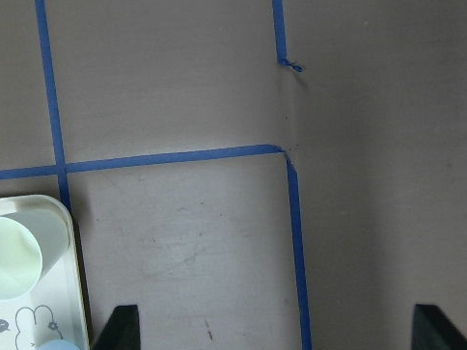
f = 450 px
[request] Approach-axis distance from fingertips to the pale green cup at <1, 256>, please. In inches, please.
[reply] 11.5
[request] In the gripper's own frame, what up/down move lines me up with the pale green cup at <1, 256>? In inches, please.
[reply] down 3.3
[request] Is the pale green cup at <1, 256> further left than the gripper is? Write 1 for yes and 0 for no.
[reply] 1
